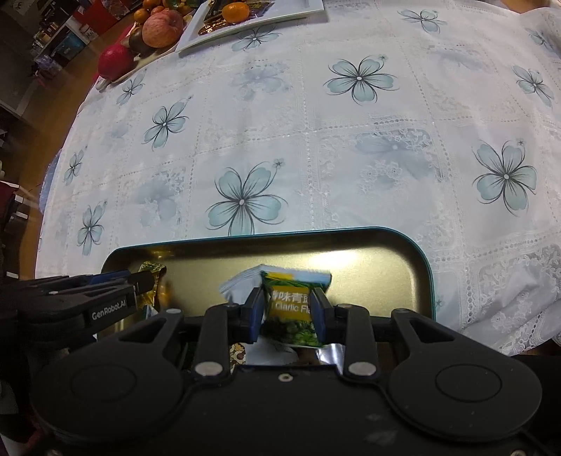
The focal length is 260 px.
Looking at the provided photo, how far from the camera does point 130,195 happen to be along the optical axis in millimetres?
288

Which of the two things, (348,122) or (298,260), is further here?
(348,122)

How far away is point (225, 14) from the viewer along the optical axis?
29.0 centimetres

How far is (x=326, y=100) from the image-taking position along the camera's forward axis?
0.809 ft

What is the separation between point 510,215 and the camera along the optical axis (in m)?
0.164

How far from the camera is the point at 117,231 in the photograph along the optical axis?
0.279 metres

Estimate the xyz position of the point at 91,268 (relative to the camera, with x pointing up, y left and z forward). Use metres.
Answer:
(-0.053, 0.267, 0.280)

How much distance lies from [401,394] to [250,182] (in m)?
0.221

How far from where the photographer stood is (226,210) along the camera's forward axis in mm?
243

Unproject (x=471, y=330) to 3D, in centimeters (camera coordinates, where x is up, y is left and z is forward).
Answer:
(-8.7, -15.9, 17.3)

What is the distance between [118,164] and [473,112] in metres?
0.454

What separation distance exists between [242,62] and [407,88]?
0.215 m

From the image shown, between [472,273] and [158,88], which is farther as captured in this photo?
[158,88]

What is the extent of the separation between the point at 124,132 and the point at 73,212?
0.158 metres

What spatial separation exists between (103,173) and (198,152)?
18.9cm

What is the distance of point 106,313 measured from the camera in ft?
0.387

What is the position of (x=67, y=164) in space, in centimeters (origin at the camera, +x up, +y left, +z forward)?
(13.4, 45.3, 38.1)

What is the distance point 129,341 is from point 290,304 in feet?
0.279

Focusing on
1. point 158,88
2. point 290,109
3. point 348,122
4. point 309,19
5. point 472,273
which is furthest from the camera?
point 158,88

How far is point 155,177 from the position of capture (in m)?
0.282

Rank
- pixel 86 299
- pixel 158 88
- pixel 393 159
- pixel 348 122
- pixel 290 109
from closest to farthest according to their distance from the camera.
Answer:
1. pixel 86 299
2. pixel 393 159
3. pixel 348 122
4. pixel 290 109
5. pixel 158 88

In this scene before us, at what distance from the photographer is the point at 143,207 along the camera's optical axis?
0.276 metres

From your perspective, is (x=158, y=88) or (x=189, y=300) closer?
(x=189, y=300)
